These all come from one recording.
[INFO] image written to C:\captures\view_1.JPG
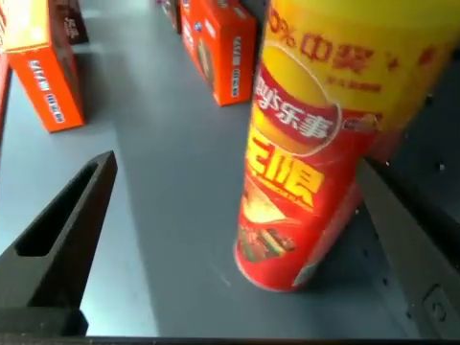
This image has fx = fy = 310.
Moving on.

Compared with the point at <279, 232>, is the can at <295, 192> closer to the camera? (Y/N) Y
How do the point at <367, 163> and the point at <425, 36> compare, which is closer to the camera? the point at <425, 36>
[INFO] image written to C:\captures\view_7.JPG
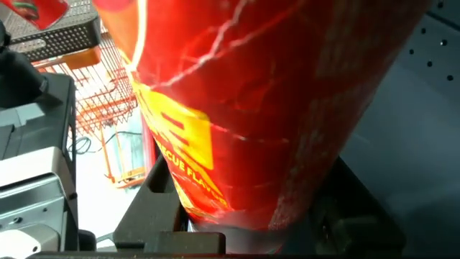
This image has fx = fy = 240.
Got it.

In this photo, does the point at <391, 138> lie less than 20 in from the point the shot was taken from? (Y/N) Y
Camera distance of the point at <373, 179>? 7.9 in
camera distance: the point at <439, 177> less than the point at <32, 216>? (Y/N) Y
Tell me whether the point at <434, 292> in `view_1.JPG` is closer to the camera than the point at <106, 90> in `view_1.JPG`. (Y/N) Y
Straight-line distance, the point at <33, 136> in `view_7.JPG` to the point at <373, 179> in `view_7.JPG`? 19.2 in
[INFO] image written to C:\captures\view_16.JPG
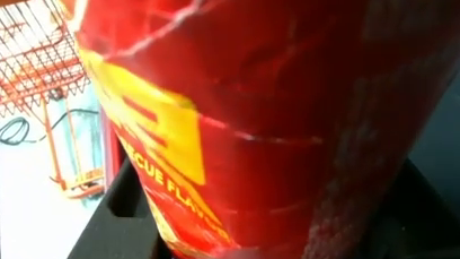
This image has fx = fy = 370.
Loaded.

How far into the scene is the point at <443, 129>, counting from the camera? 7.7 in
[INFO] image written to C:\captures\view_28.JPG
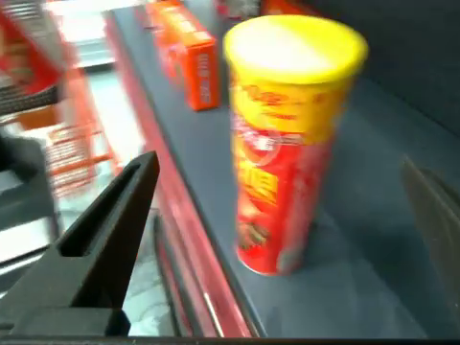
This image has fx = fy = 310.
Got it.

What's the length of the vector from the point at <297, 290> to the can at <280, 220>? 3.7 in
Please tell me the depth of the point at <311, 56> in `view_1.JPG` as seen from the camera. 4.0 in
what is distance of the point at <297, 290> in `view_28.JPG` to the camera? 11.2 in
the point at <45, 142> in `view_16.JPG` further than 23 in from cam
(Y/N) Y
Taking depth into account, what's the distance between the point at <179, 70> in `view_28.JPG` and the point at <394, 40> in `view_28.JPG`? 12.1 in
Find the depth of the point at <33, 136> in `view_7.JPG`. 15.1 in
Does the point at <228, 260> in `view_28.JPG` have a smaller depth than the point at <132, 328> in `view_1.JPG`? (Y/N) N
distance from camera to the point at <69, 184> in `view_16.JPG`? 47.2 in
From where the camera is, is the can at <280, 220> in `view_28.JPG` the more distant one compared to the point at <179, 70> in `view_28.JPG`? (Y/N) N
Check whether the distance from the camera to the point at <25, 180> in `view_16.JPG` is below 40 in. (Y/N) N
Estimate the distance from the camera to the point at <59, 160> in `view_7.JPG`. 14.1 in
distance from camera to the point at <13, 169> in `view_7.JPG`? 13.4 in
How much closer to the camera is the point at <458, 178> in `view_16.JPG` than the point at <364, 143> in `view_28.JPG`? 9.4 in
